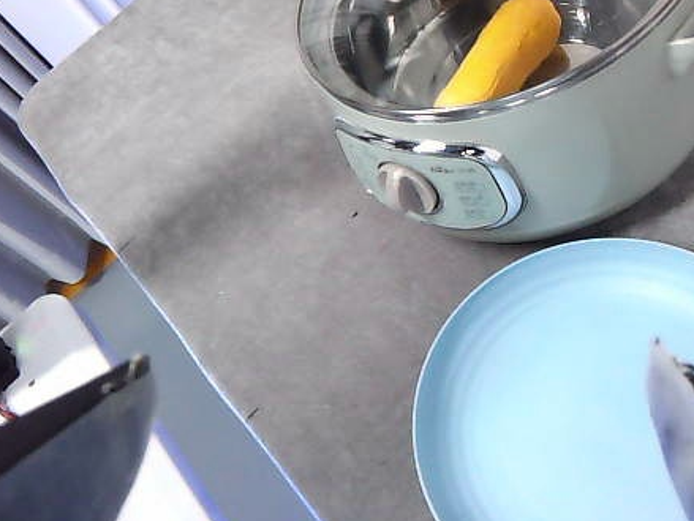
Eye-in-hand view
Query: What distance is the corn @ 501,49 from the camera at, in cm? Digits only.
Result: 43.8
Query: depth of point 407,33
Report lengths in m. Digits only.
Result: 0.497
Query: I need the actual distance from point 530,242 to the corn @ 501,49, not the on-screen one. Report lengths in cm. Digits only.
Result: 12.4
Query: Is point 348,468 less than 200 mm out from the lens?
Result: Nope
